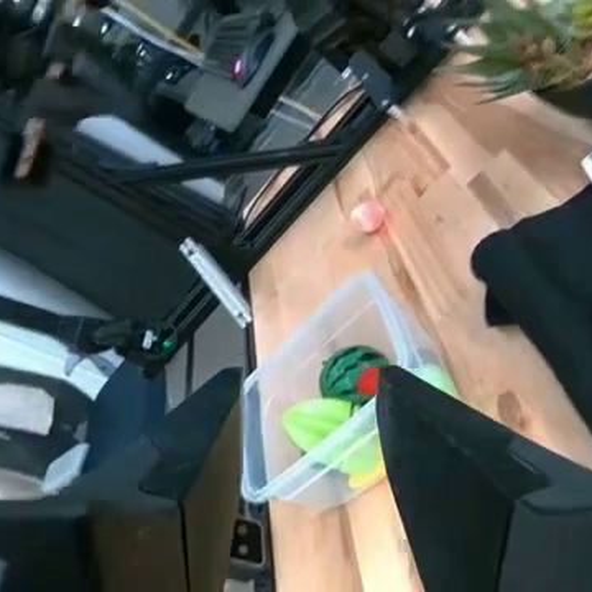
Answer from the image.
If this image were spun half a turn, would the gripper appear left of the small succulent at pixel (540, 33)?
A. no
B. yes
A
Suppose the small succulent at pixel (540, 33) moved straight down the image without any sideways drift. Would it end up in the right half of the frame?
A. no
B. yes
B
